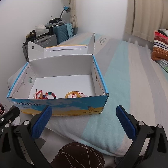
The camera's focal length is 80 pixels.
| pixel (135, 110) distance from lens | 27 cm |
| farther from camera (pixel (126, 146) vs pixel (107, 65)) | Pixel (107, 65) |
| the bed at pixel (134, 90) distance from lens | 34 cm |
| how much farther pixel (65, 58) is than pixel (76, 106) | 13 cm |
